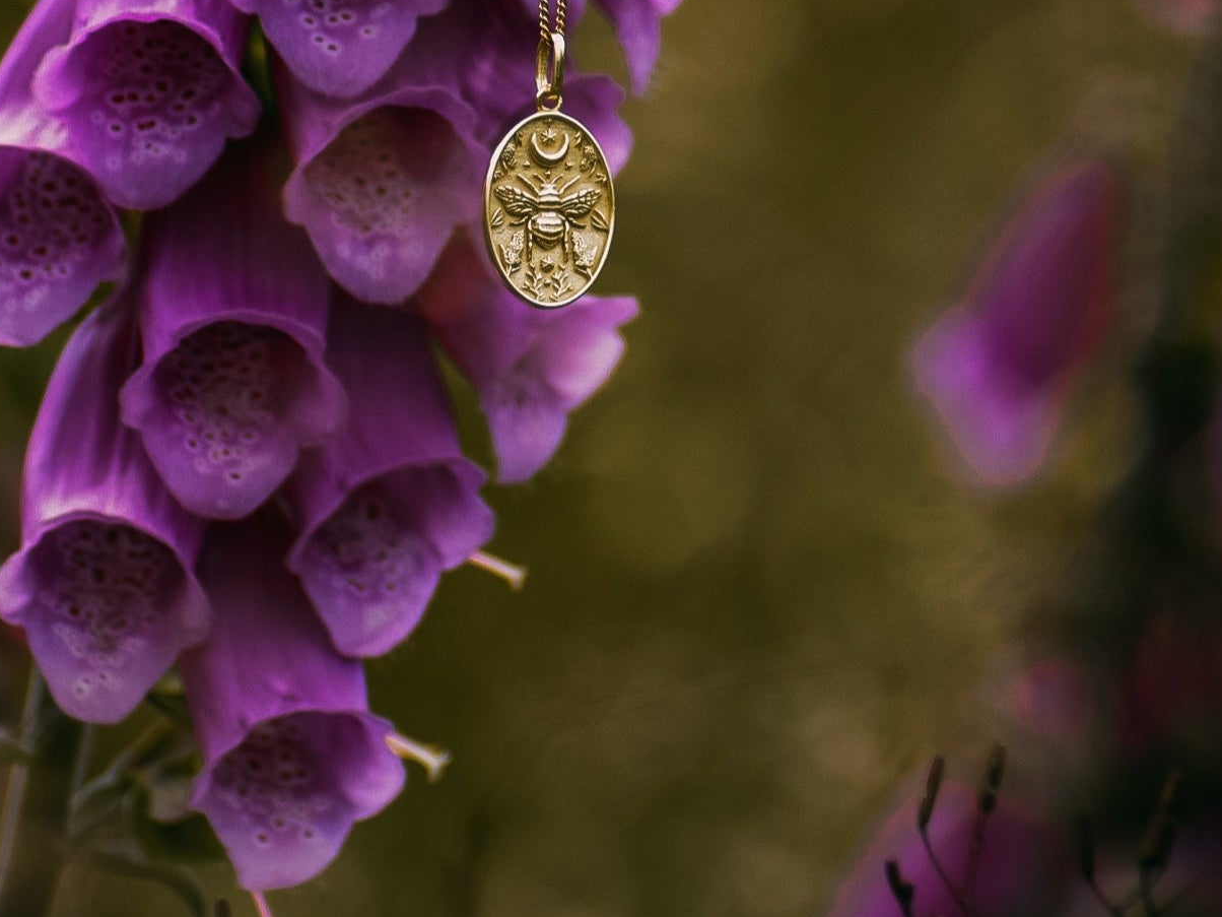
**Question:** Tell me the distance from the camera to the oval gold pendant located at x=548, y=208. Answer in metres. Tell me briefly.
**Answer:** That's 0.290 metres.

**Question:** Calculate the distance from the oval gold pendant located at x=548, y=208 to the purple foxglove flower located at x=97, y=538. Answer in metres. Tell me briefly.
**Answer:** Roughly 0.061 metres in a straight line.

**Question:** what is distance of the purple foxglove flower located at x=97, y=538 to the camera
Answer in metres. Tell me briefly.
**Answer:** It's about 0.291 metres away.

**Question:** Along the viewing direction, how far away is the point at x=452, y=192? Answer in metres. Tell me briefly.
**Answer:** Close to 0.289 metres.

